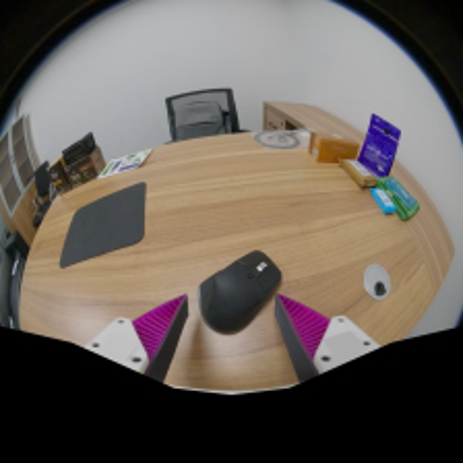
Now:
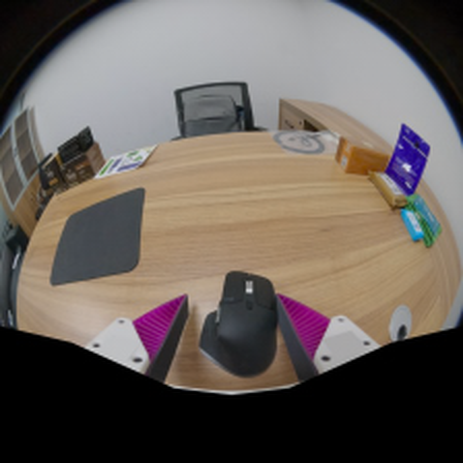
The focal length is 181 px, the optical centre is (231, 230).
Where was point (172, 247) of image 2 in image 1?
[171, 222]
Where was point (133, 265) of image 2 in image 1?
[139, 238]
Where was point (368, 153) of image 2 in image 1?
[337, 143]
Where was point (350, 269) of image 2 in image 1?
[317, 232]
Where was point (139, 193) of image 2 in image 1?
[141, 186]
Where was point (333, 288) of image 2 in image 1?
[302, 245]
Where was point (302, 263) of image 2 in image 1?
[274, 228]
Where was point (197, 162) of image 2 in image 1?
[189, 160]
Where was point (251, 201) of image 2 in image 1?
[233, 186]
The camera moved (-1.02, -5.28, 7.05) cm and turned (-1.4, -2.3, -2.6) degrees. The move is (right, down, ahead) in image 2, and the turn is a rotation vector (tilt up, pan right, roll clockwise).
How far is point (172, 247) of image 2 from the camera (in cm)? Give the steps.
Match in image 1: (171, 222)
Lens distortion: small
Corrected for the turn = (171, 222) rotated by (1.4, 2.3, 2.6) degrees = (179, 215)
Disparity in y = 215 - 247 = -32 px
Pixels from centre = 215 - 230 = -15 px
Depth = (focal length × move down - pixels from centre × move ahead) / disparity = (181 × (-5.28) - (-15) × 7.05) / (-32) = (-955.68 - (-105.75)) / (-32) = -849.93 / (-32) = 26.6 cm
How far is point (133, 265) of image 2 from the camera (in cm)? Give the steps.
Match in image 1: (139, 238)
Lens distortion: too large to triangulate
Depth ≈ 23.9 cm
